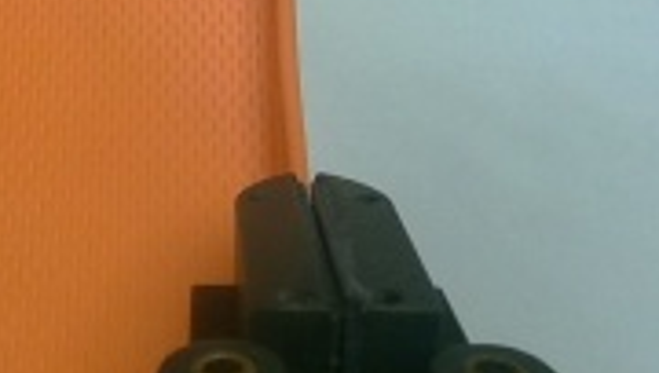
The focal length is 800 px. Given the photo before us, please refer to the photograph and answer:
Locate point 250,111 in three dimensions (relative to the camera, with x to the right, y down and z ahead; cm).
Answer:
(-1.4, -1.3, 13.9)

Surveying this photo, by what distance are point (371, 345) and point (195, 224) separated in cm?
5.8

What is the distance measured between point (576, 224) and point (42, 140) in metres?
0.191

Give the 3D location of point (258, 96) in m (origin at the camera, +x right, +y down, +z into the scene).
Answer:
(-0.013, -0.016, 0.141)

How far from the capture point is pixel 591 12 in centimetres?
32.9

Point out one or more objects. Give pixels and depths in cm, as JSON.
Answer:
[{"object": "case", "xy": [12, 133], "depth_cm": 13.0}]

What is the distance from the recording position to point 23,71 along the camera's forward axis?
0.441 ft

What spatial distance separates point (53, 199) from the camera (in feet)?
0.414

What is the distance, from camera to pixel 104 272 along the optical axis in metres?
0.121

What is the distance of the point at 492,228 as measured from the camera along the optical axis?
268 mm

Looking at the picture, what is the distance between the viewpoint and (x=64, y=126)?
13.1 cm

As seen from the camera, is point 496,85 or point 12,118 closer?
point 12,118

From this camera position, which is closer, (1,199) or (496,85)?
(1,199)

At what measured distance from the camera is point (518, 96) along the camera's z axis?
30.2cm

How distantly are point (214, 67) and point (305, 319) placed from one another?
75 millimetres

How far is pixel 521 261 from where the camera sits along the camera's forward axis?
10.29 inches

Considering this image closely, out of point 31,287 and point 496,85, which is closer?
point 31,287

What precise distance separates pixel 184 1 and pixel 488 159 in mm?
165
